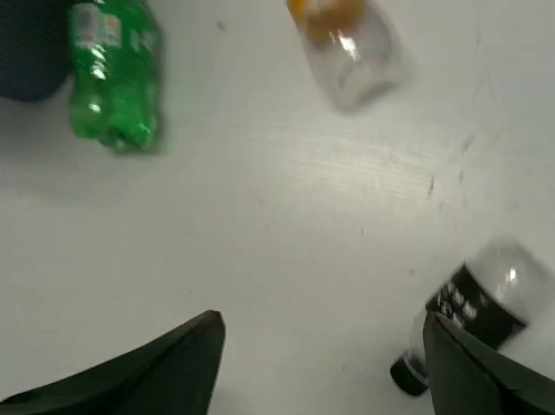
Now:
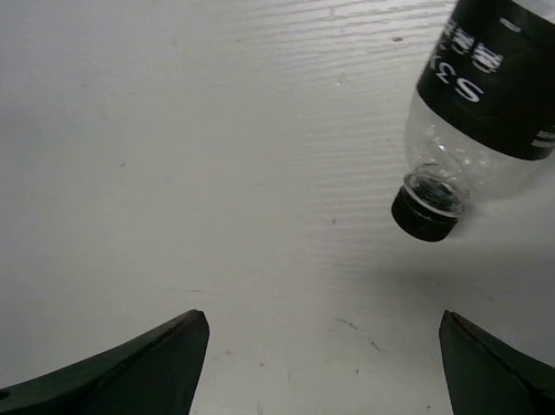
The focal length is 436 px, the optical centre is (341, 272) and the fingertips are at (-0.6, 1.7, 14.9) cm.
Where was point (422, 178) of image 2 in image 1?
[415, 356]
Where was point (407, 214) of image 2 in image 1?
[400, 374]
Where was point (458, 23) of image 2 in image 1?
[455, 285]
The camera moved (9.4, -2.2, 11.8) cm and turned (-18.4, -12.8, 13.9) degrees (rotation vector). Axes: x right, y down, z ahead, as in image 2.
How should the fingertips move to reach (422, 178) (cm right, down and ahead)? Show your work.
Match in image 1: (415, 356)
Lens distortion: small
Corrected for the turn = (415, 356) rotated by (18.4, 12.8, -13.9) degrees = (523, 182)
Disparity in x = 523 - 422 = 101 px
Pixels from centre = 523 - 341 = 182 px
Depth = (focal length · move right - pixels from centre · move ahead) / disparity = (436 · 9.4 - 182 · 11.8) / 101 = (4098.4 - 2147.6) / 101 = 1950.8 / 101 = 19.3 cm
Right of the camera = (x - centre x) · depth / focal length = (422 - 341) · 19.3 / 436 = 3.6 cm
Down from the camera = (y - centre y) · depth / focal length = (178 - 272) · 19.3 / 436 = -4.2 cm
Offset = (right, down, depth) - fingertips = (3.6, -4.2, 19.3) - (-0.6, 1.7, 14.9) = (4.2, -5.9, 4.4) cm
Would the fingertips close on that exact spot? no
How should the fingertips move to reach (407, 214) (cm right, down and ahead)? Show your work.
Match in image 1: (400, 374)
Lens distortion: small
Corrected for the turn = (400, 374) rotated by (18.4, 12.8, -13.9) degrees = (509, 204)
Disparity in x = 509 - 407 = 102 px
Pixels from centre = 509 - 341 = 168 px
Depth = (focal length · move right - pixels from centre · move ahead) / disparity = (436 · 9.4 - 168 · 11.8) / 102 = (4098.4 - 1982.4) / 102 = 2116 / 102 = 20.7 cm
Right of the camera = (x - centre x) · depth / focal length = (407 - 341) · 20.7 / 436 = 3.1 cm
Down from the camera = (y - centre y) · depth / focal length = (214 - 272) · 20.7 / 436 = -2.8 cm
Offset = (right, down, depth) - fingertips = (3.1, -2.8, 20.7) - (-0.6, 1.7, 14.9) = (3.7, -4.5, 5.8) cm
Would the fingertips close on that exact spot? no
